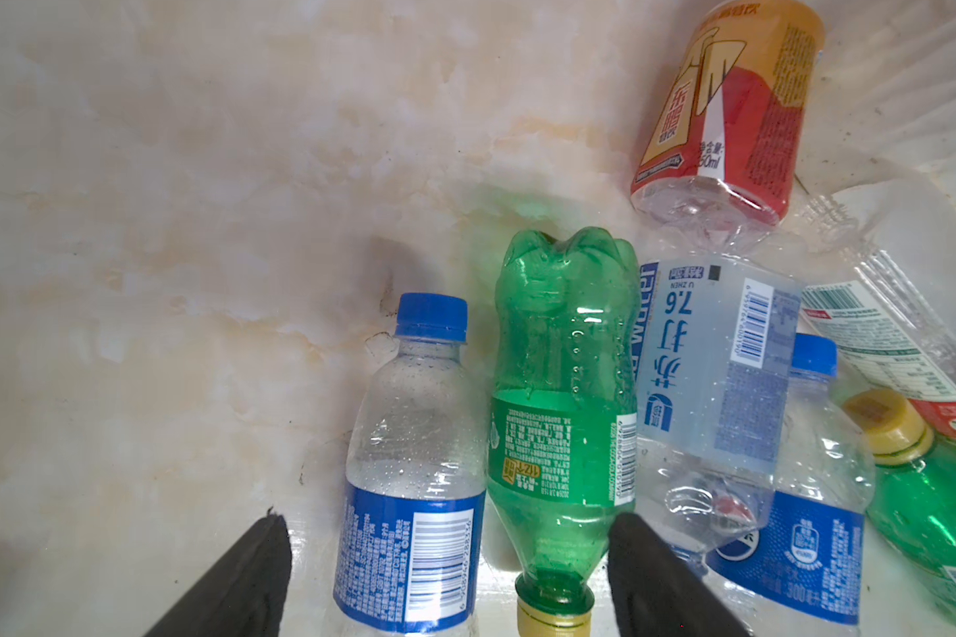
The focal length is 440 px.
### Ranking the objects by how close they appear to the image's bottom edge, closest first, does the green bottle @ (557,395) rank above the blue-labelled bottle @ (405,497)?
no

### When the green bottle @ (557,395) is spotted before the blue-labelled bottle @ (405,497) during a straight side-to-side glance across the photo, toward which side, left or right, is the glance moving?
left

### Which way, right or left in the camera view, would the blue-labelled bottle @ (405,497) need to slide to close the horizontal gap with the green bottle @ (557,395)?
right

